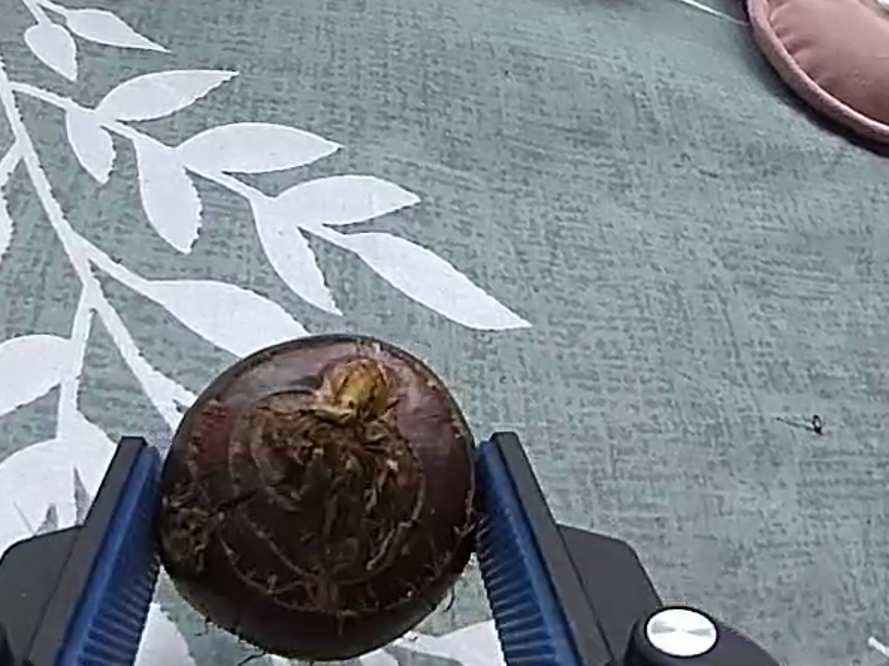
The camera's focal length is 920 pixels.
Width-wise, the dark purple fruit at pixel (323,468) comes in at 39 mm.
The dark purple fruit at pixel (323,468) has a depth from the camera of 106 mm.
